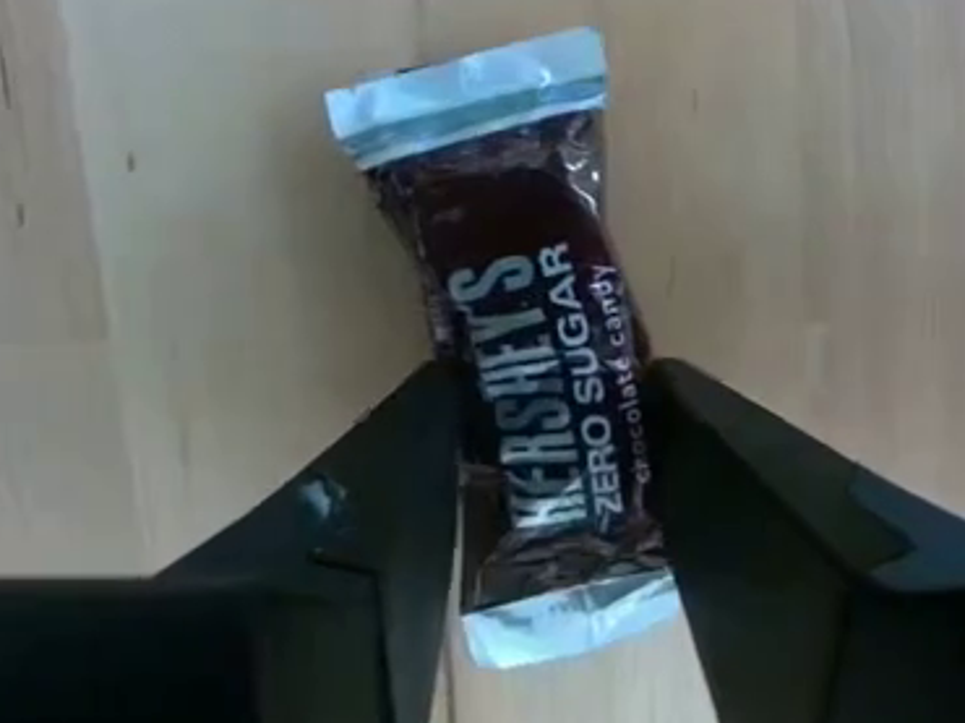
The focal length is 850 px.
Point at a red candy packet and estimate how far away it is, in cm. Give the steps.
Pixel: (470, 134)
Edges: (459, 58), (605, 640)
Size in pixels = √((605 − 459)² + (640 − 58)²) = 600 px
True size ≈ 6.9 cm
Depth = focal length × true size / size in pixels = 850 × 6.9 / 600 = 9.8 cm
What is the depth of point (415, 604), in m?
0.072
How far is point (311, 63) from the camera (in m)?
0.105
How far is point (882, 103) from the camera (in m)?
0.105
